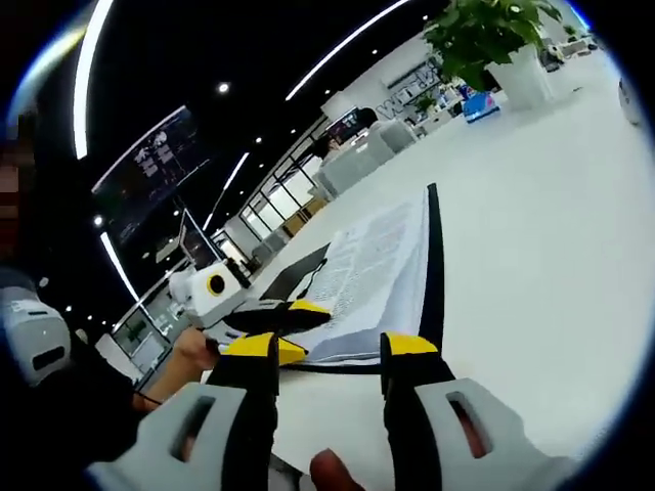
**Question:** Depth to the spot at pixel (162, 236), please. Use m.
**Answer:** 4.129

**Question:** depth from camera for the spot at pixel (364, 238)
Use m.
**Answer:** 0.327

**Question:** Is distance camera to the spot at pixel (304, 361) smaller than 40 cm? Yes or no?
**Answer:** Yes.

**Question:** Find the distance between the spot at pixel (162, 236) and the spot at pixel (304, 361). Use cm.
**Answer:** 567.2

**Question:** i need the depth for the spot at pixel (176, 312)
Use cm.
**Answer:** 438.6

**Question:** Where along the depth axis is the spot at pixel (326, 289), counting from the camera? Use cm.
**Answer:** 27.5

